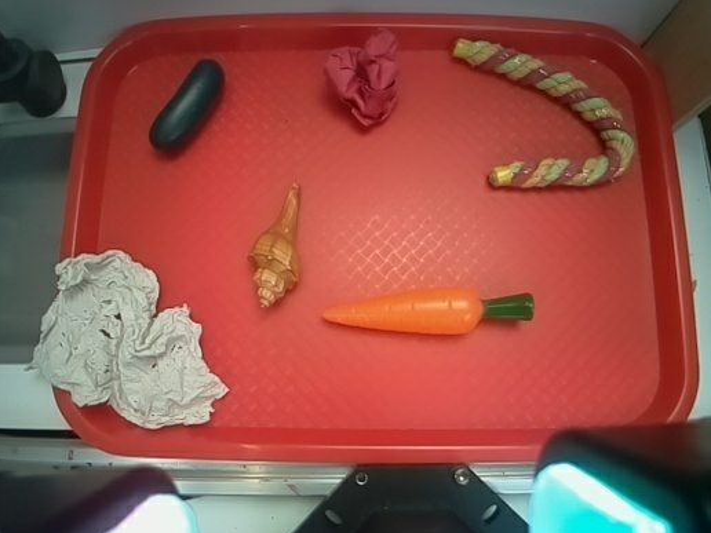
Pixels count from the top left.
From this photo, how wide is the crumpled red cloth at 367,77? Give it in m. I'd say 0.042 metres.
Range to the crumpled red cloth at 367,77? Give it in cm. Close to 28.7 centimetres.
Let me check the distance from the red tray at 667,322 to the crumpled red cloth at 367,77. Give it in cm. Best guess: 25.4 centimetres.
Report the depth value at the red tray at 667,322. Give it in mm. Looks like 292 millimetres.
